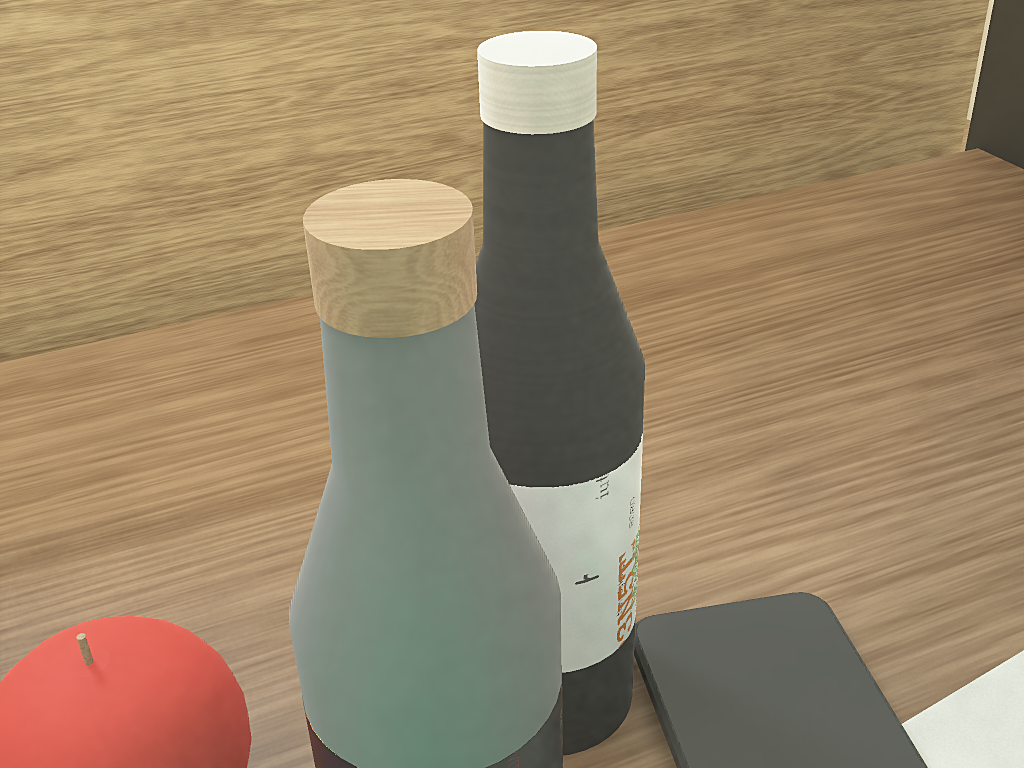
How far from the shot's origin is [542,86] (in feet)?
0.908

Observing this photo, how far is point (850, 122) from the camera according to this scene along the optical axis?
81.6 cm

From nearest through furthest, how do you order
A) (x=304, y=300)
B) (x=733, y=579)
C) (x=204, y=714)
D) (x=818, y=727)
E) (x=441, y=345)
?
(x=441, y=345) → (x=204, y=714) → (x=818, y=727) → (x=733, y=579) → (x=304, y=300)

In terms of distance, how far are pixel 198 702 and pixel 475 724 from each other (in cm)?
13.0

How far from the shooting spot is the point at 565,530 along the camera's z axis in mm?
334

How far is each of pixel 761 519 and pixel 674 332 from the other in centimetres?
16.0

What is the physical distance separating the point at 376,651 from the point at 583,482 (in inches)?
4.45

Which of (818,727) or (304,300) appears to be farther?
(304,300)

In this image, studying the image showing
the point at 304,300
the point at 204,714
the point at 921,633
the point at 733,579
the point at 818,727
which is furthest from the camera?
the point at 304,300

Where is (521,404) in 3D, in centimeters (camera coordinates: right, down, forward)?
(0.3, 0.6, 31.2)

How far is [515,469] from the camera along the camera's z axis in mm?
323

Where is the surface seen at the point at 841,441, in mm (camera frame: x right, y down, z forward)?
(153, 27, 533)

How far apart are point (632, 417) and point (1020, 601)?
21.1 cm

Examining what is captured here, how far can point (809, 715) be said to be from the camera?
386 mm

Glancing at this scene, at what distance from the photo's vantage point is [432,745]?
0.235 metres

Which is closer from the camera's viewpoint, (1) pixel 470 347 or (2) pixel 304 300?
(1) pixel 470 347

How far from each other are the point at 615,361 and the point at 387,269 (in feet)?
0.443

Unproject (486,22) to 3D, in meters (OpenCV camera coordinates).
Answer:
(-0.015, -0.212, 0.670)

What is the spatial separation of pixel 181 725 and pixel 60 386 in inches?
12.54

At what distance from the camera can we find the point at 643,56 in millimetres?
723

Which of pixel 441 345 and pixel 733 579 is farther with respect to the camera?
pixel 733 579

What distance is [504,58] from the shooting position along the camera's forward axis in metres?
0.280

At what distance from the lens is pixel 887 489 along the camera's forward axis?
50.2 cm
